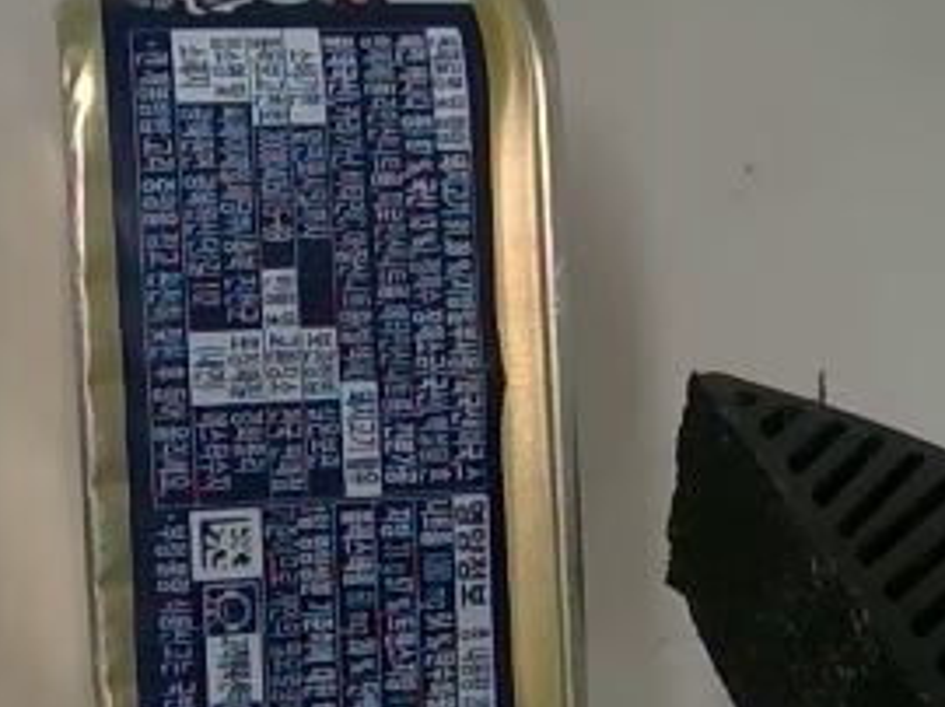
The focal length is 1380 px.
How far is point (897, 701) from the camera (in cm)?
8.4
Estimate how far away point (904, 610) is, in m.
0.088
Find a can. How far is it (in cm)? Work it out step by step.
Position in the image: (302, 425)
Edge pixels: (82, 427), (560, 401)
Span in the image = sqrt((560 - 82)^2 + (427 - 401)^2) = 479 px
Actual span: about 4.9 cm
Distance = focal length * actual span / span in the image = 1380 * 4.9 / 479 = 14.1 cm
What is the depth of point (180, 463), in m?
0.138
